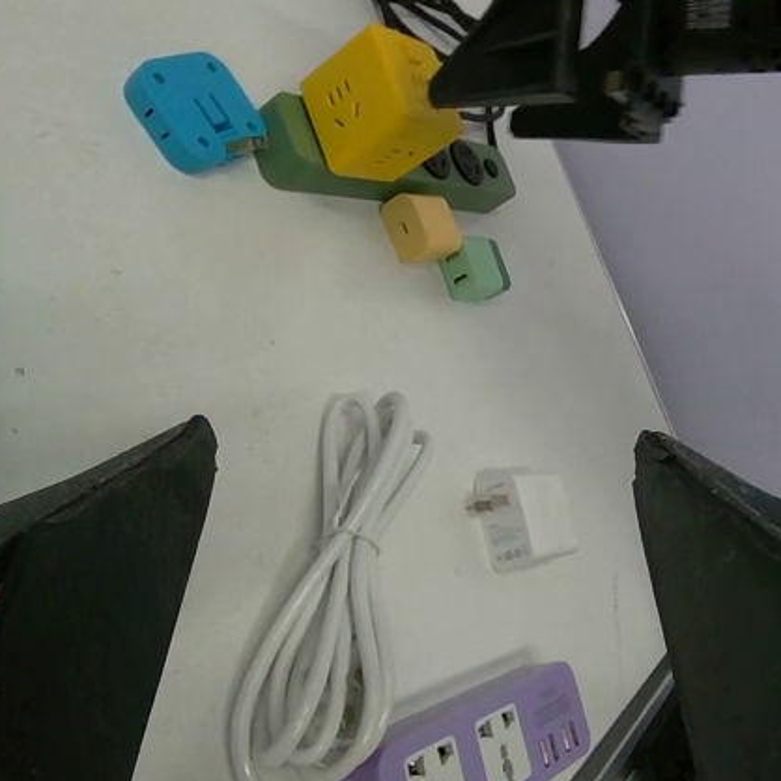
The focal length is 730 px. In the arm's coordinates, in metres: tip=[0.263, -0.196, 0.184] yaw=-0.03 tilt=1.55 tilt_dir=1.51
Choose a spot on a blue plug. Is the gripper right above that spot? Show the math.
Blue plug: at (185, 99)
Going straight down, the gripper lands at: (43, 616)
Offset right in the picture ≈ -0.026 m (measured parallel to the ground, though from here the point appears right of the landing spot)
Offset up in the picture ≈ 0.241 m
Picture right, in the arm's axes = (cos(yaw), sin(yaw)) = (cos(-0.03), sin(-0.03)) = (1.000, -0.030)
Picture up, in the arm's axes = (-sin(yaw), cos(yaw)) = (0.030, 1.000)
Move = offset right · picture right + offset up · picture up = -0.026 · (1.000, -0.030) + 0.241 · (0.030, 1.000) = (-0.019, 0.242) m
New position = tip + move = (0.263, -0.196) + (-0.019, 0.242) = (0.244, 0.046) m
Length of the move = √((-0.019)² + 0.242²) = 0.243 m
Lined up (within 0.02 m)? 0.243 ≥ 0.02, so no
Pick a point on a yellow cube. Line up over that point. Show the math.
Yellow cube: at (376, 124)
Going straight down, the gripper lands at: (43, 616)
Offset right in the picture ≈ 0.051 m
Offset up in the picture ≈ 0.254 m
Picture right, in the arm's axes = (cos(yaw), sin(yaw)) = (cos(-0.03), sin(-0.03)) = (1.000, -0.030)
Picture up, in the arm's axes = (-sin(yaw), cos(yaw)) = (0.030, 1.000)
Move = offset right · picture right + offset up · picture up = 0.051 · (1.000, -0.030) + 0.254 · (0.030, 1.000) = (0.059, 0.252) m
New position = tip + move = (0.263, -0.196) + (0.059, 0.252) = (0.322, 0.056) m
Length of the move = √(0.059² + 0.252²) = 0.259 m
Lined up before moving (within 0.02 m)? 0.259 ≥ 0.02, so no
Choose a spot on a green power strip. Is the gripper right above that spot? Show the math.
Green power strip: at (468, 174)
Going straight down, the gripper lands at: (43, 616)
Offset right in the picture ≈ 0.169 m
Offset up in the picture ≈ 0.355 m
Picture right, in the arm's axes = (cos(yaw), sin(yaw)) = (cos(-0.03), sin(-0.03)) = (1.000, -0.030)
Picture up, in the arm's axes = (-sin(yaw), cos(yaw)) = (0.030, 1.000)
Move = offset right · picture right + offset up · picture up = 0.169 · (1.000, -0.030) + 0.355 · (0.030, 1.000) = (0.180, 0.350) m
New position = tip + move = (0.263, -0.196) + (0.180, 0.350) = (0.443, 0.154) m
Length of the move = √(0.180² + 0.350²) = 0.394 m
Lined up (within 0.02 m)? 0.394 ≥ 0.02, so no
